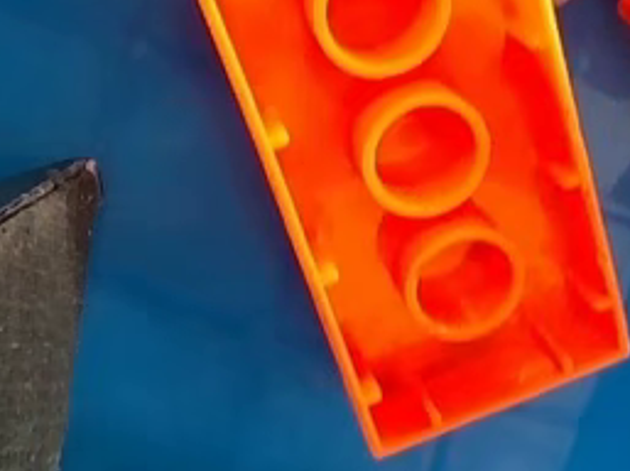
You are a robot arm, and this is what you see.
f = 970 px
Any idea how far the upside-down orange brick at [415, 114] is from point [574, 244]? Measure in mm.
approx. 23 mm
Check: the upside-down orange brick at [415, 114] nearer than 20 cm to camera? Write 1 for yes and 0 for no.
1
